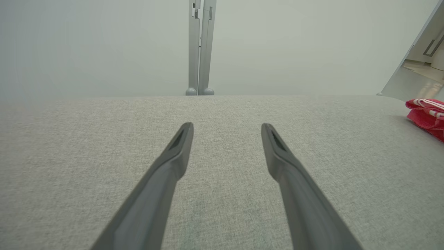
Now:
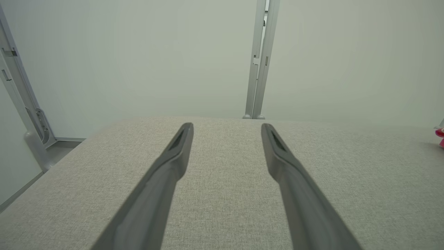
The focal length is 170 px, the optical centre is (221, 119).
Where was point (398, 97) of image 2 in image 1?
[350, 64]
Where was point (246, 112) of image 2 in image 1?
[190, 85]
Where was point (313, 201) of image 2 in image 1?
on the gripper
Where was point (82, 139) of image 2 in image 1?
out of view
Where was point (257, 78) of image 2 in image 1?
[200, 38]
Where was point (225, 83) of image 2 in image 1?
[157, 44]
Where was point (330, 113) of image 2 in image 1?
[285, 83]
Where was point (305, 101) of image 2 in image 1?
[259, 69]
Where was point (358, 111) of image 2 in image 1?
[313, 79]
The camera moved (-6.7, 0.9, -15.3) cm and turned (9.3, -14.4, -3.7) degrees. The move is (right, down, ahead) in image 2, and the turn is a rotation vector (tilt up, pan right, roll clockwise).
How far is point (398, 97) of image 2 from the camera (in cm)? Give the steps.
Match in image 1: (350, 64)
Lens distortion: too large to triangulate
Depth: about 75.1 cm
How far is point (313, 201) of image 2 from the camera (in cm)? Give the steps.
Match in image 1: it moves with the camera, so can't triangulate
Depth: about 6.0 cm
